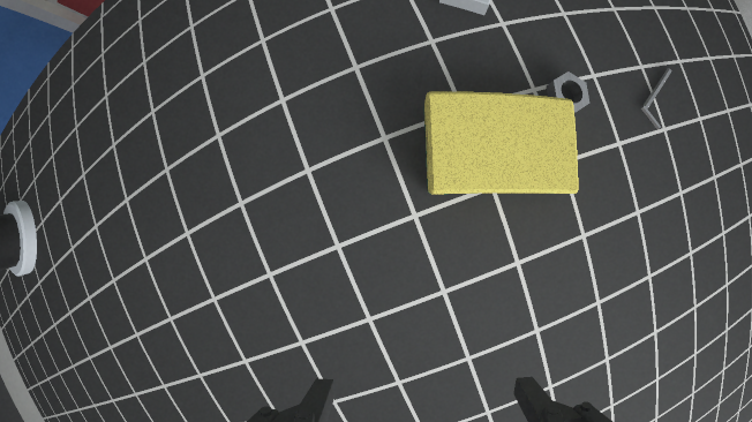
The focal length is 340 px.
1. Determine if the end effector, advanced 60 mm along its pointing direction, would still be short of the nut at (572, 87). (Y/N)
Y
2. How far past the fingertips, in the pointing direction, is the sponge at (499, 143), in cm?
Still 6.1 cm.
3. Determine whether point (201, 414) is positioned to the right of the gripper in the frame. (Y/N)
N
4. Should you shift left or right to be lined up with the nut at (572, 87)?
From what I can see, right.
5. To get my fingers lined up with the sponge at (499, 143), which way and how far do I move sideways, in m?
Maybe 0.045 m right.
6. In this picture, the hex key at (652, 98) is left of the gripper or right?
Right, judging by the image.
